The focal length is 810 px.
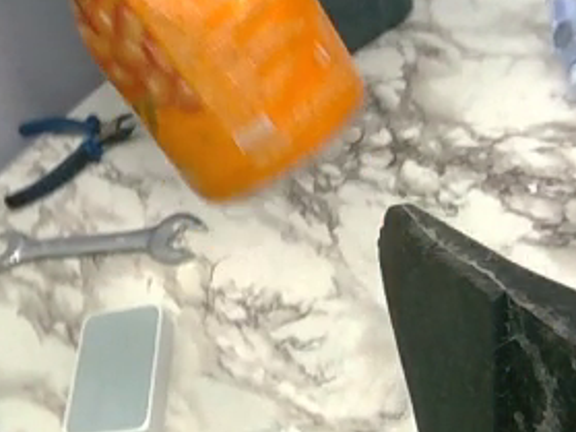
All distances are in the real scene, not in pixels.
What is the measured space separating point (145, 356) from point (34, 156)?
0.321 meters

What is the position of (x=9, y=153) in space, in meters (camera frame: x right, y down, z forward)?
(-0.309, -0.067, 0.866)

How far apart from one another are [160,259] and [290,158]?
0.468 metres

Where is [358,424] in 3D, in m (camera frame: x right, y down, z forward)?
(0.042, 0.131, 0.545)

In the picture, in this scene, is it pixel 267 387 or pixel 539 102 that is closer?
pixel 267 387

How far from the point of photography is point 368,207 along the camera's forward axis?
2.128 ft

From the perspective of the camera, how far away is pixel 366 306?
59.6cm

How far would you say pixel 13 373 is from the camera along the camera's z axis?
2.153ft

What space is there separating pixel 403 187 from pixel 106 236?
261mm

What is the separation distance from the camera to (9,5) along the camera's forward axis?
2.583 feet

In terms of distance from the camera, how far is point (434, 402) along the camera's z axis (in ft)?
0.418

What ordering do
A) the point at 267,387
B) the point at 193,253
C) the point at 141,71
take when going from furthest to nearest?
the point at 193,253
the point at 267,387
the point at 141,71

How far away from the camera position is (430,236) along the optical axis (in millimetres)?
128

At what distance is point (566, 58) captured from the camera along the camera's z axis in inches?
25.43

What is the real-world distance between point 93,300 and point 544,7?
46.3 cm

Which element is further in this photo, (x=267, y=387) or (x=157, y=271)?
(x=157, y=271)

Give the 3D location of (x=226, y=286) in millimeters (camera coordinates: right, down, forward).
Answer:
(-50, 54, 645)

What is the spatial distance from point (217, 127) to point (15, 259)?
568 millimetres

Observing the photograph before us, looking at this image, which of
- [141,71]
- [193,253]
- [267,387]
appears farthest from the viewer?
[193,253]

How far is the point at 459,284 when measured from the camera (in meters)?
0.113

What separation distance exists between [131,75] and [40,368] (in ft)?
1.593

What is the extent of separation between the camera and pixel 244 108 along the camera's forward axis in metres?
0.219

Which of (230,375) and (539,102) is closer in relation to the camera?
(230,375)
